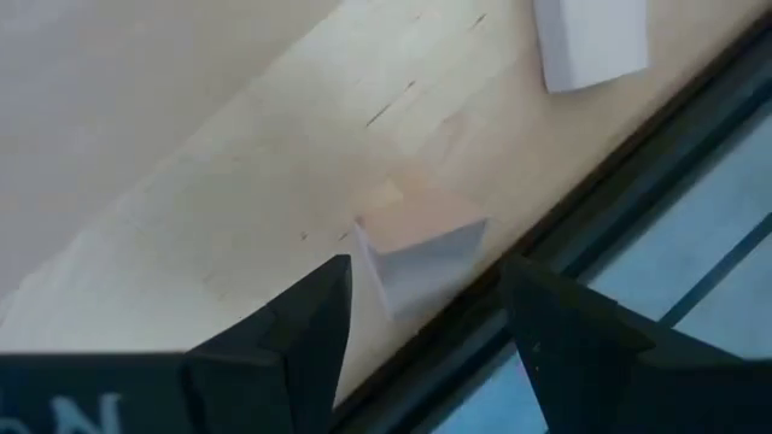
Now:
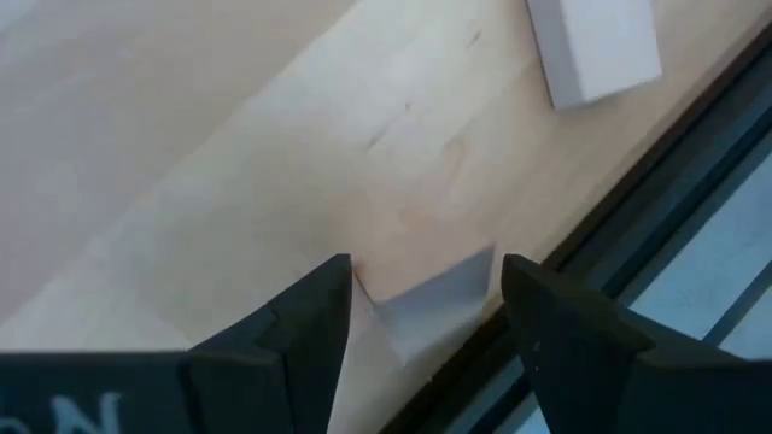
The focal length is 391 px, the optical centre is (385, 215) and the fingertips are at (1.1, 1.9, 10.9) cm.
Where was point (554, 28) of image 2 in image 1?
[552, 17]
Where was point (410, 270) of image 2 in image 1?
[406, 233]
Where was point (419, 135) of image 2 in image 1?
[421, 110]
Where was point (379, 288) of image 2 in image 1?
[377, 243]
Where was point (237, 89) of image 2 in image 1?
[256, 57]
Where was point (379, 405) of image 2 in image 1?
[371, 353]
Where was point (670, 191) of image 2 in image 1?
[644, 174]
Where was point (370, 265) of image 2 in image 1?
[370, 224]
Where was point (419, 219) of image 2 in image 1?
[417, 187]
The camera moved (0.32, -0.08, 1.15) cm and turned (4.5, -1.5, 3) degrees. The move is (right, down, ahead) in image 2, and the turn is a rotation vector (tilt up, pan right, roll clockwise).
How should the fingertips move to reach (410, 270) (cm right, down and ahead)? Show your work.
In image 1: (406, 233)
Lens distortion: small
Without the rotation = (406, 233) rotated by (-4.5, 1.5, -3) degrees = (418, 263)
Disparity in x = 418 - 410 = 8 px, too small to triangulate
Depth by eye ~ 11.1 cm
Right of the camera = (x - centre x) * depth / focal length = (410 - 385) * 11.1 / 391 = 0.7 cm
Down from the camera = (y - centre y) * depth / focal length = (270 - 215) * 11.1 / 391 = 1.6 cm
From the fingertips = (right, down, depth) - fingertips = (0.7, 1.6, 11.1) - (1.1, 1.9, 10.9) = (-0.4, -0.3, 0.2) cm
Between the fingers? yes
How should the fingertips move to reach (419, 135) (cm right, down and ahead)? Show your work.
In image 1: (421, 110)
Lens distortion: small
Without the rotation = (421, 110) rotated by (-4.5, 1.5, -3) degrees = (426, 140)
Disparity in x = 426 - 419 = 7 px, too small to triangulate
Depth by eye ~ 11.7 cm
Right of the camera = (x - centre x) * depth / focal length = (419 - 385) * 11.7 / 391 = 1.0 cm
Down from the camera = (y - centre y) * depth / focal length = (135 - 215) * 11.7 / 391 = -2.4 cm
From the fingertips = (right, down, depth) - fingertips = (1.0, -2.4, 11.7) - (1.1, 1.9, 10.9) = (-0.1, -4.3, 0.8) cm
Between the fingers? no
